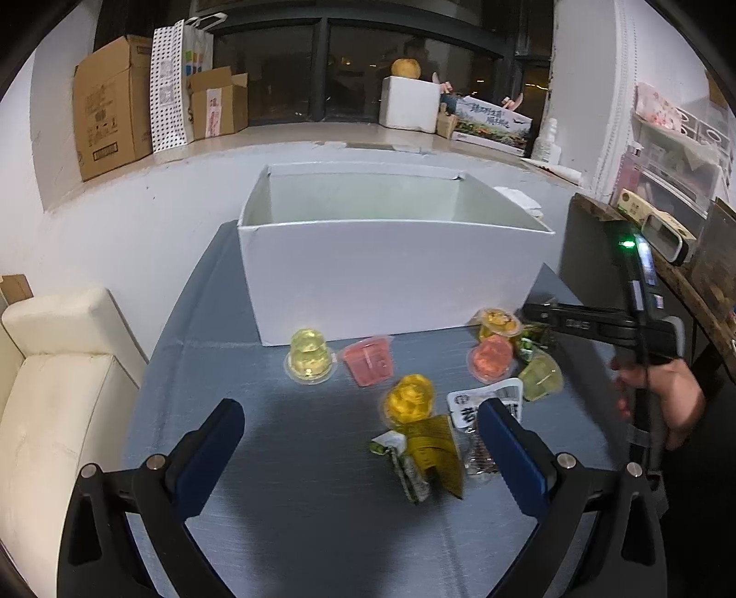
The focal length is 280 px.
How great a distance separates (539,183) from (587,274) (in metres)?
0.48

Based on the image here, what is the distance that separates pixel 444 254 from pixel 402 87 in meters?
0.76

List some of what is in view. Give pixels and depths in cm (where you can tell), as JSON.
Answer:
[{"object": "dark wooden shelf", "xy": [696, 313]}, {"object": "foam box", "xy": [409, 104], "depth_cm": 66.7}, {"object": "open white box", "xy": [391, 272], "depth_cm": 21.9}, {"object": "cream sofa", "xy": [50, 391]}]

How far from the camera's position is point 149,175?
0.37 m

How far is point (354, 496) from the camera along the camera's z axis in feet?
0.54

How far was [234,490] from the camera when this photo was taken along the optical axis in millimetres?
154

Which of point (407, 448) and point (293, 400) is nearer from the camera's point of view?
point (407, 448)

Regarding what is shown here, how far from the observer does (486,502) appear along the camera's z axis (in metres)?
0.16

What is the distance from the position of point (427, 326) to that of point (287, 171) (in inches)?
10.30

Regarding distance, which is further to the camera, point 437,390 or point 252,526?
point 437,390

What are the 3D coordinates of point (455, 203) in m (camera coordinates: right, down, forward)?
(0.144, -0.179, 0.398)

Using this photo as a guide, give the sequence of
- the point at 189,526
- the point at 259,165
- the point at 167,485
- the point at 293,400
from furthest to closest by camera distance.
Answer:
1. the point at 259,165
2. the point at 293,400
3. the point at 189,526
4. the point at 167,485

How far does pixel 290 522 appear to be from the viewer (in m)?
0.14

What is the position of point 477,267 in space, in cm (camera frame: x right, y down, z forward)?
(10.1, -4.5, 23.3)

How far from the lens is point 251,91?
2.255ft

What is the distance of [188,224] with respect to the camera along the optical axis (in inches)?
18.24

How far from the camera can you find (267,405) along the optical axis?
208mm

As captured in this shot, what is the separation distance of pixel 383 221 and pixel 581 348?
0.971 feet
